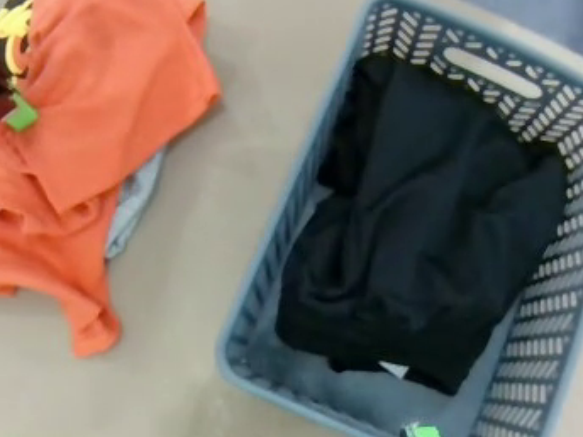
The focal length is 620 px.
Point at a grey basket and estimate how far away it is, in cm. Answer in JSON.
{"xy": [499, 422], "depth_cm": 43.6}
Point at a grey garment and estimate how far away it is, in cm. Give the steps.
Location: (138, 188)
Edges: (106, 257), (150, 160)
Span in the image = sqrt((150 - 106)^2 + (257 - 160)^2) = 107 px
True span: about 8.8 cm
Depth = focal length * true span / span in the image = 620 * 8.8 / 107 = 51.0 cm
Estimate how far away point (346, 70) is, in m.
0.410
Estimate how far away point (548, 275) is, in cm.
44.5
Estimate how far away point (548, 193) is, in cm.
42.0
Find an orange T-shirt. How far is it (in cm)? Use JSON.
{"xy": [5, 210], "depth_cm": 48.3}
